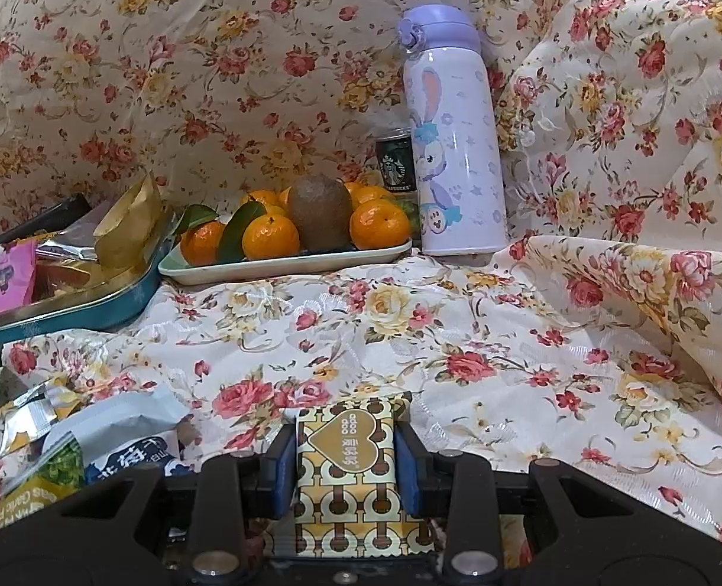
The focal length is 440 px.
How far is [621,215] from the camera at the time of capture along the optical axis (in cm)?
23.3

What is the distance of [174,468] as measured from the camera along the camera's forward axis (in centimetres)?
13.2

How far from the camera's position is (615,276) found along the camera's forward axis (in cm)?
18.1

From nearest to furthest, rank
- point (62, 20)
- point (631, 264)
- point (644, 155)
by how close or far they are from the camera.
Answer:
point (631, 264) < point (644, 155) < point (62, 20)

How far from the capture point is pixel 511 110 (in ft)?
1.049

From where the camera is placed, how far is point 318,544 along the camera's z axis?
0.103m

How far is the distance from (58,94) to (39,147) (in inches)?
2.43

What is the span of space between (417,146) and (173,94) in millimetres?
223

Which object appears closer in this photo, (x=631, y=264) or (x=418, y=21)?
(x=631, y=264)

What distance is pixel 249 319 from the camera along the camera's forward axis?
0.257 meters

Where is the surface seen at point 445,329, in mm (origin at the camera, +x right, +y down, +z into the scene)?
(45, 19, 230)

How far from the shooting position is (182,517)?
7.7 cm

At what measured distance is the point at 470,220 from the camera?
29.0 cm

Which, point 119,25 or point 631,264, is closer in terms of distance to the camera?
point 631,264

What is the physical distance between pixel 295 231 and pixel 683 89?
0.263 m

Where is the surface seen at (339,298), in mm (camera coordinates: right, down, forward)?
(-13, 3, 255)

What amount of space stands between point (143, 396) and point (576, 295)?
23.9cm

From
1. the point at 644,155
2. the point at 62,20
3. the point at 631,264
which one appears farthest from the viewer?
the point at 62,20

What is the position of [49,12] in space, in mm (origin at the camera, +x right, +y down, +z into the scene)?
(-275, -264, 261)

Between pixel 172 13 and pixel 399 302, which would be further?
pixel 172 13

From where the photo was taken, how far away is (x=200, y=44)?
1.035 feet

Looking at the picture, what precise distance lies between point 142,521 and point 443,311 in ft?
0.638

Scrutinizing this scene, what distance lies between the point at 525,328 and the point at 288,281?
141 mm
